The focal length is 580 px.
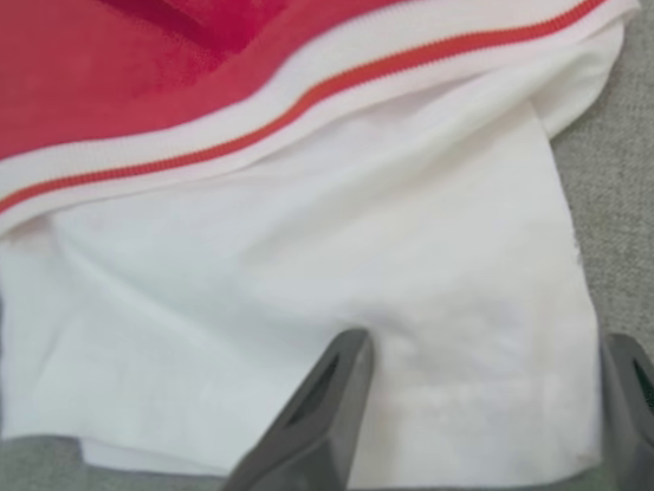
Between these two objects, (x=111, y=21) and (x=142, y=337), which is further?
(x=111, y=21)

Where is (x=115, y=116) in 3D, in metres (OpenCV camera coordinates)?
(-0.044, -0.028, 0.144)

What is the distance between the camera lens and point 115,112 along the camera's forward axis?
0.144 meters

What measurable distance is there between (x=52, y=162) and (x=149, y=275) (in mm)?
41

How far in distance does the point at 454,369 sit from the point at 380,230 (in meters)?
0.028

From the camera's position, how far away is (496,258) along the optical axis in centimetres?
9.9

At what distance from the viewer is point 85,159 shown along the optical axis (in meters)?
0.142

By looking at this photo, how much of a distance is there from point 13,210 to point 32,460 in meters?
0.052

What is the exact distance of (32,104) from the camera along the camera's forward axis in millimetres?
151

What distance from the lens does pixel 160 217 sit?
12.4 cm

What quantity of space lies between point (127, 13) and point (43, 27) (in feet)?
0.063

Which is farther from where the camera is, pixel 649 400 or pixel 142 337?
pixel 142 337

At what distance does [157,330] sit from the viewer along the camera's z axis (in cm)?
12.3

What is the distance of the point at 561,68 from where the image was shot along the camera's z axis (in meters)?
0.108

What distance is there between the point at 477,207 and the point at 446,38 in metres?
0.034

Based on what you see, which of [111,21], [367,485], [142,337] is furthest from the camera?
[111,21]

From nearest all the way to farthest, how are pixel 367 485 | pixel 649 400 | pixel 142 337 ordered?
pixel 649 400 < pixel 367 485 < pixel 142 337

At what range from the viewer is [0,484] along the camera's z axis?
5.42 inches

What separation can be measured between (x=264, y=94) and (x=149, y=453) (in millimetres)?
73

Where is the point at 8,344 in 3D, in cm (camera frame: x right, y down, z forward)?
(-6.1, 2.0, 13.5)

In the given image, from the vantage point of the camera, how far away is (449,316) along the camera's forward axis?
0.099 metres

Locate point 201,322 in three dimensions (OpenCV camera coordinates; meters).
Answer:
(-0.022, 0.014, 0.119)
